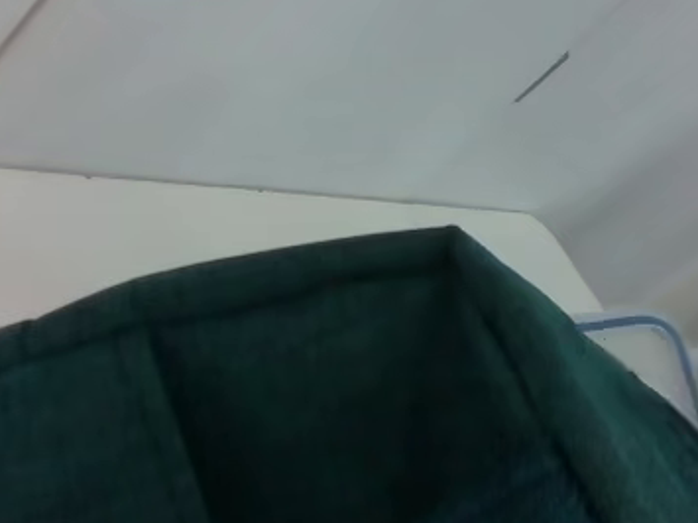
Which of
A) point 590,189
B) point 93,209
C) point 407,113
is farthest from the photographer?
point 590,189

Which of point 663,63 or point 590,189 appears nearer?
point 663,63

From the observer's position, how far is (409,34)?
1.948 ft

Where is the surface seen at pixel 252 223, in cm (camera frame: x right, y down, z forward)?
(-5.1, -2.0, 62.8)

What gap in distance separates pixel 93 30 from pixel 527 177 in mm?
453

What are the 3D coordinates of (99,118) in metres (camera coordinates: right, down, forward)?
(-0.108, -0.062, 0.520)

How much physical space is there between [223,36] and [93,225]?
3.95 inches

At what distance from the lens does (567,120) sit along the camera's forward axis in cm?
79.8

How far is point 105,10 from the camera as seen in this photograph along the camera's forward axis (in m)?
0.460

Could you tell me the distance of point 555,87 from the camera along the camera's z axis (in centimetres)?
74.2

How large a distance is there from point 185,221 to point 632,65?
1.099 ft

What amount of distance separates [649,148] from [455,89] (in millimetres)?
306

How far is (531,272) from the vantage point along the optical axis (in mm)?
868

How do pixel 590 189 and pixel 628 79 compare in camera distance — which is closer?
pixel 628 79

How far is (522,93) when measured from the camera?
0.723 meters

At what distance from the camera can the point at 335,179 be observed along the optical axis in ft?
2.296

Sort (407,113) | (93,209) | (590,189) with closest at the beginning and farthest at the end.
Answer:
(93,209) < (407,113) < (590,189)

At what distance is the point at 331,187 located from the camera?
0.707 metres

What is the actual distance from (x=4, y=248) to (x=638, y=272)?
0.864m

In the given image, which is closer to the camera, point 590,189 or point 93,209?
point 93,209

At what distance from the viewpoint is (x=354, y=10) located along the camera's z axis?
0.550 m

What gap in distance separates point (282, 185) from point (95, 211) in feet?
0.511

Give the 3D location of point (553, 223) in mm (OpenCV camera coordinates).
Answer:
(166, -31, 976)
